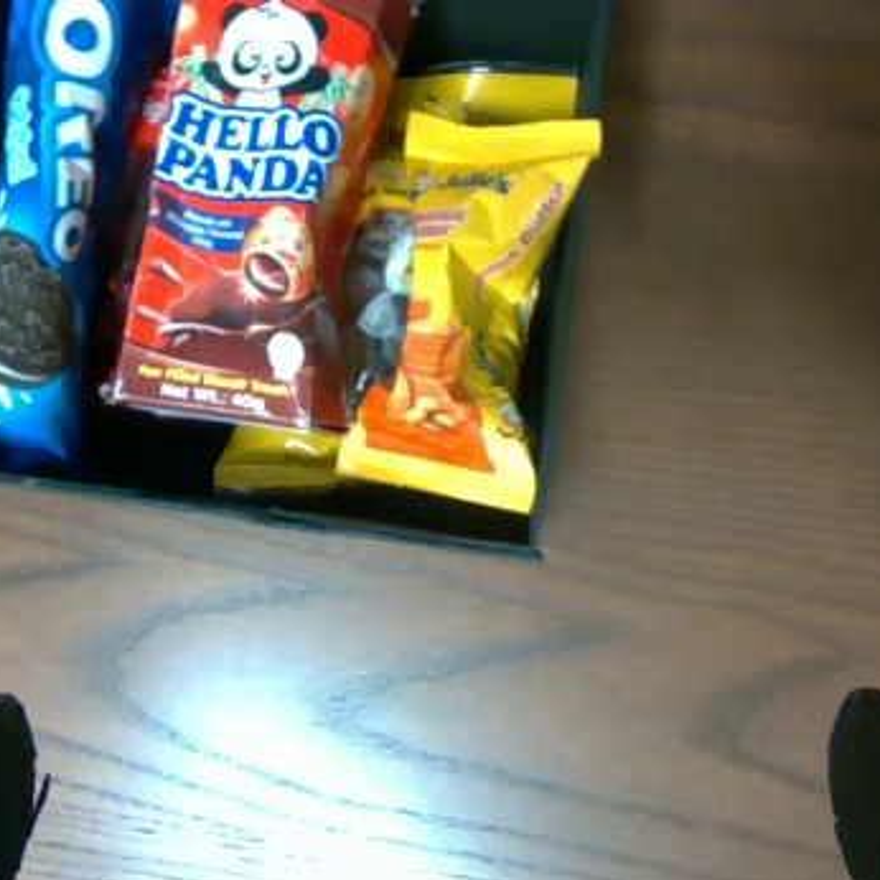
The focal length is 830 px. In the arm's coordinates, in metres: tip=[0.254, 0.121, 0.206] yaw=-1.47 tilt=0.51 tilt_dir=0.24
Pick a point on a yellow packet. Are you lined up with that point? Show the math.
Yellow packet: pixel (436, 441)
Where the gripper would land: (467, 592)
Error right in the image ~ -0.007 m
Error up in the image ~ 0.050 m
Image right, in the arm's axes = (cos(yaw), sin(yaw)) = (cos(-1.47), sin(-1.47)) = (0.101, -0.995)
Image up, in the arm's axes = (-sin(yaw), cos(yaw)) = (0.995, 0.101)
Move = error right * image right + error up * image up = -0.007 * (0.101, -0.995) + 0.050 * (0.995, 0.101) = (0.049, 0.012) m
Goal = tip + move = (0.254, 0.121) + (0.049, 0.012) = (0.303, 0.133) m
Length of the move = sqrt(0.049**2 + 0.012**2) = 0.050 m
Lined up (within 0.02 m)? 0.050 >= 0.02, so no
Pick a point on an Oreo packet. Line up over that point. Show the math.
Oreo packet: pixel (85, 41)
Where the gripper would land: (467, 592)
Error right in the image ~ -0.114 m
Error up in the image ~ 0.171 m
Image right, in the arm's axes = (cos(yaw), sin(yaw)) = (cos(-1.47), sin(-1.47)) = (0.101, -0.995)
Image up, in the arm's axes = (-sin(yaw), cos(yaw)) = (0.995, 0.101)
Move = error right * image right + error up * image up = -0.114 * (0.101, -0.995) + 0.171 * (0.995, 0.101) = (0.159, 0.131) m
Goal = tip + move = (0.254, 0.121) + (0.159, 0.131) = (0.413, 0.252) m
Length of the move = sqrt(0.159**2 + 0.131**2) = 0.206 m
Lined up to begin with (within 0.02 m)? 0.206 >= 0.02, so no
